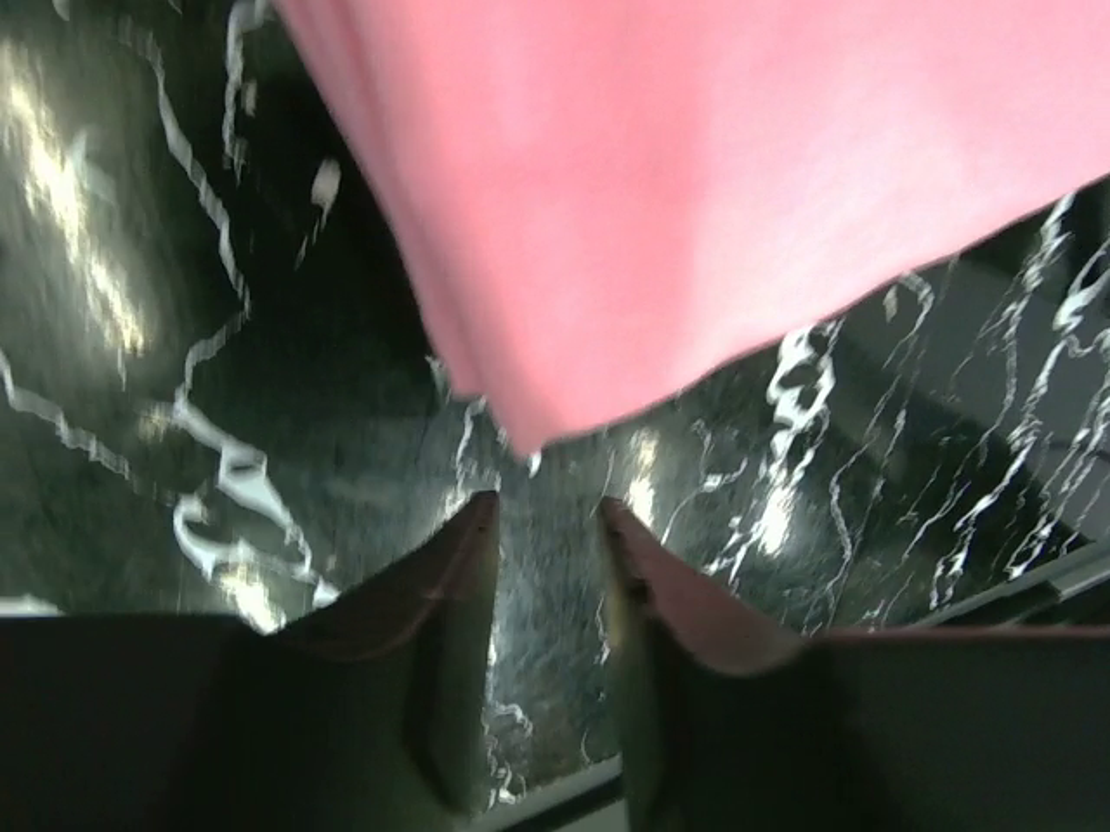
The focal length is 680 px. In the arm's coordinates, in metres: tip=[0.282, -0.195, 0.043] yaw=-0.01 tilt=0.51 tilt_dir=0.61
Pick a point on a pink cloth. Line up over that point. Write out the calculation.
Pink cloth: at (630, 189)
Going straight down, the gripper lands at: (497, 432)
Error right in the picture ≈ 0.016 m
Error up in the picture ≈ 0.066 m
Picture right, in the arm's axes = (cos(yaw), sin(yaw)) = (cos(-0.01), sin(-0.01)) = (1.000, -0.010)
Picture up, in the arm's axes = (-sin(yaw), cos(yaw)) = (0.010, 1.000)
Move = error right · picture right + error up · picture up = 0.016 · (1.000, -0.010) + 0.066 · (0.010, 1.000) = (0.017, 0.066) m
Target = tip + move = (0.282, -0.195) + (0.017, 0.066) = (0.299, -0.129) m
Distance to move = √(0.017² + 0.066²) = 0.068 m
Already lined up (within 0.02 m)? 0.068 ≥ 0.02, so no
